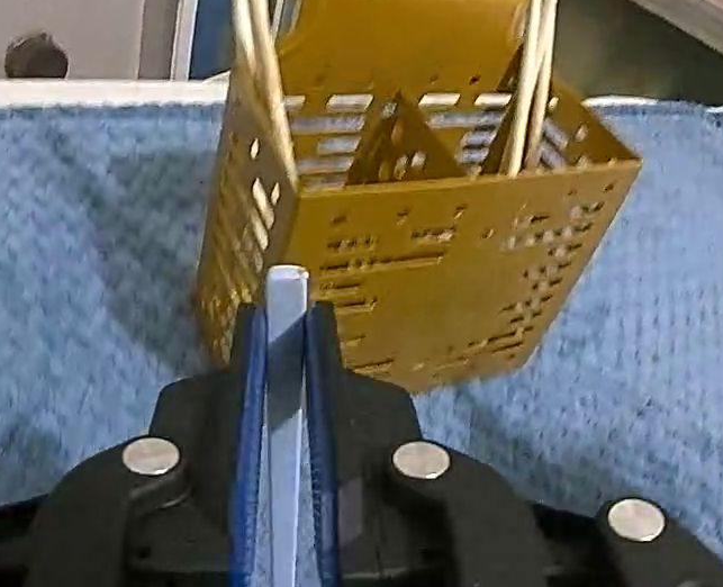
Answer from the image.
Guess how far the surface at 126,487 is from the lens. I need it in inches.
3.0 inches.
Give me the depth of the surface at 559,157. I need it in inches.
12.1 inches.
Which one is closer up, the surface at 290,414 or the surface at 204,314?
The surface at 290,414.
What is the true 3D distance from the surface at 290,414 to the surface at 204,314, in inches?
7.4 inches.
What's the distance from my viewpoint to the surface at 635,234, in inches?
18.0 inches.
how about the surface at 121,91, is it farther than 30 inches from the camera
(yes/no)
No.
